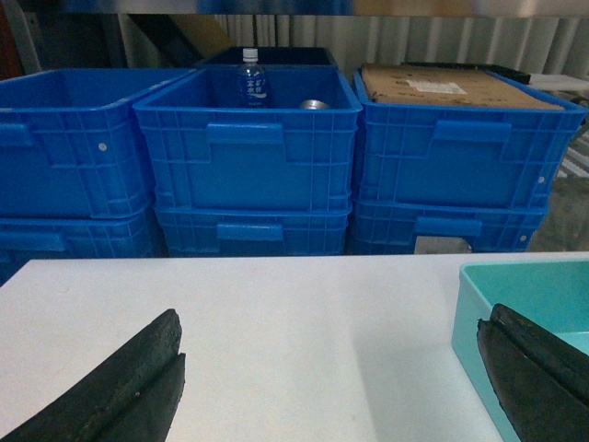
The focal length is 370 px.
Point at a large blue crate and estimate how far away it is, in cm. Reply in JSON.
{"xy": [222, 156], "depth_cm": 53.5}
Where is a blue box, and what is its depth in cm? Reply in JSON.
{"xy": [438, 156], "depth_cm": 56.5}
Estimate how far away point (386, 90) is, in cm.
64.2
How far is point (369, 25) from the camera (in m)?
1.81
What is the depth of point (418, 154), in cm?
56.6
